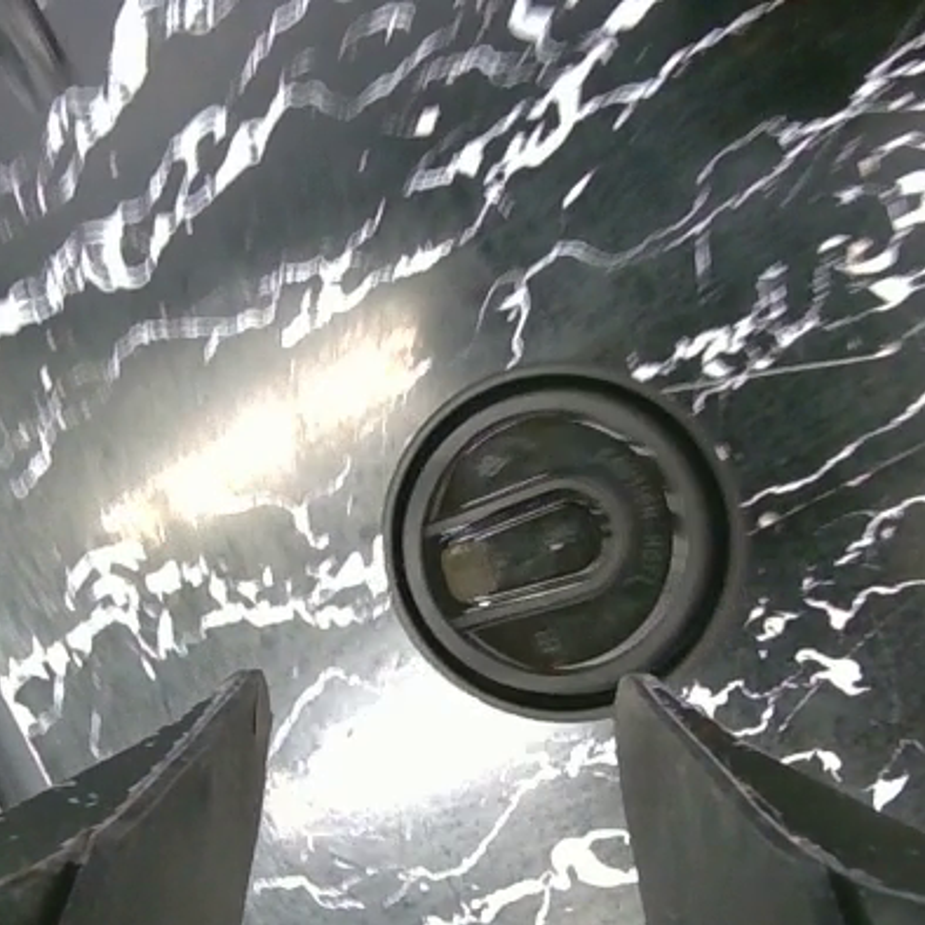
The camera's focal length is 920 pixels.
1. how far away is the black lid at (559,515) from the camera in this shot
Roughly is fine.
22 cm
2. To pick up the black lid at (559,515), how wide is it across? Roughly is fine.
8 cm
